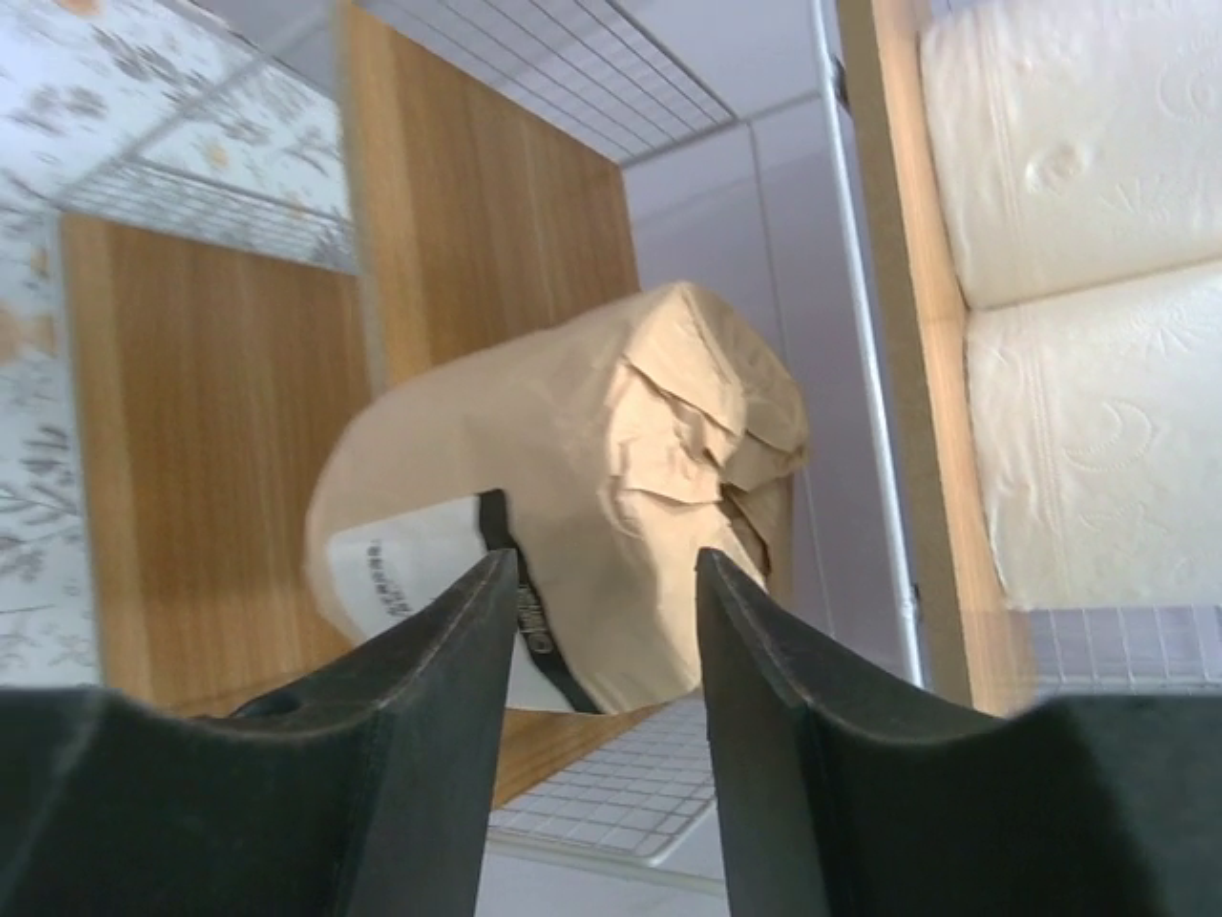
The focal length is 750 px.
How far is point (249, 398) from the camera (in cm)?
46.3
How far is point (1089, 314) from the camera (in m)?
0.237
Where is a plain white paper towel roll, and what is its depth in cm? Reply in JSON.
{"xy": [1096, 383], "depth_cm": 22.3}
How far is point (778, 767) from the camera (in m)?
0.073
